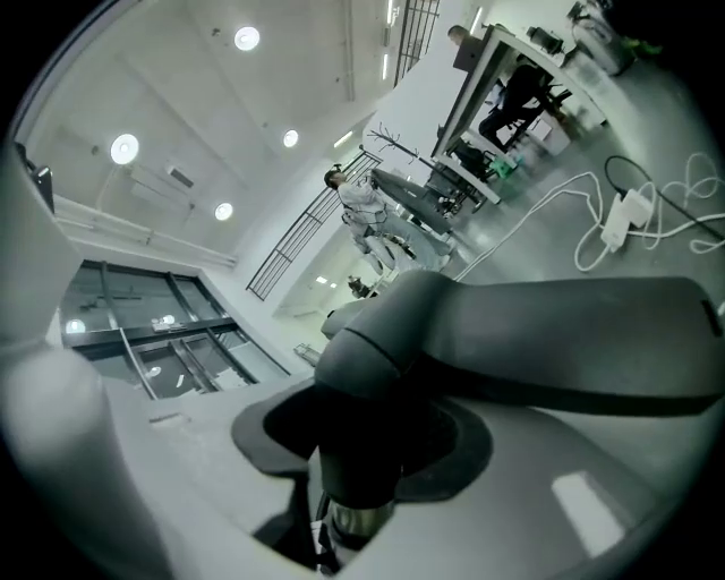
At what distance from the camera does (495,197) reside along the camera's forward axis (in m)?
1.228

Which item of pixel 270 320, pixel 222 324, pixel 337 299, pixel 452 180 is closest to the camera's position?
pixel 452 180

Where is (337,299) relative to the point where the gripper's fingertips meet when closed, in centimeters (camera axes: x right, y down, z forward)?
(-98.7, 35.2, 617.1)

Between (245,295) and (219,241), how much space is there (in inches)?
72.32

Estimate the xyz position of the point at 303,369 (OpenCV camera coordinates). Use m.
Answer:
(-1.418, 1.895, 3.659)

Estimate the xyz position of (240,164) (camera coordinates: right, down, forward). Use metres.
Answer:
(-3.231, -3.257, 3.333)

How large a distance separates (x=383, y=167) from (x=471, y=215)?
4249mm

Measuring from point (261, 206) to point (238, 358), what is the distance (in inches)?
177.40

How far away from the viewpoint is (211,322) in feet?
9.555

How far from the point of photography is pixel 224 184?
10.845ft

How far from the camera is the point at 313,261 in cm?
485.5

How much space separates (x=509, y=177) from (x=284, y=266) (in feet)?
17.233

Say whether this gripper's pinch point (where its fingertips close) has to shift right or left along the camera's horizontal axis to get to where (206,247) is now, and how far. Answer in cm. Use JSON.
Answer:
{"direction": "left", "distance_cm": 451.4}

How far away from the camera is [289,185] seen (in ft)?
15.766

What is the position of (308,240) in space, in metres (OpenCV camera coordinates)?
(-1.630, -1.420, 4.836)

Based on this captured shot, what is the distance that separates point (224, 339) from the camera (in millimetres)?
3046

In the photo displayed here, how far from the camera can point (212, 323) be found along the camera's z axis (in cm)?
291.7

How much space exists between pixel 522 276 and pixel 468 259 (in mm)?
683

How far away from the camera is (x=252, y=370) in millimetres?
2914

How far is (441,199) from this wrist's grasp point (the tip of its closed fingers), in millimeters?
4140

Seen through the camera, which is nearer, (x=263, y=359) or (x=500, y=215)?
(x=500, y=215)

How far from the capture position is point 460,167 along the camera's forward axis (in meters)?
1.241

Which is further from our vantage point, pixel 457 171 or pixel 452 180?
pixel 452 180

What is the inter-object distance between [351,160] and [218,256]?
5.173 m

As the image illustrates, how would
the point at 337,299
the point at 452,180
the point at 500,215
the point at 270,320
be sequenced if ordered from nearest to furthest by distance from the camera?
the point at 500,215, the point at 452,180, the point at 270,320, the point at 337,299

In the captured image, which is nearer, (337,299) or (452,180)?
(452,180)

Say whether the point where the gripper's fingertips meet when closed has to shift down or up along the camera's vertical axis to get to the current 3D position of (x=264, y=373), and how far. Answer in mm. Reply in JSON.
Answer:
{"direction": "down", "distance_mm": 1746}
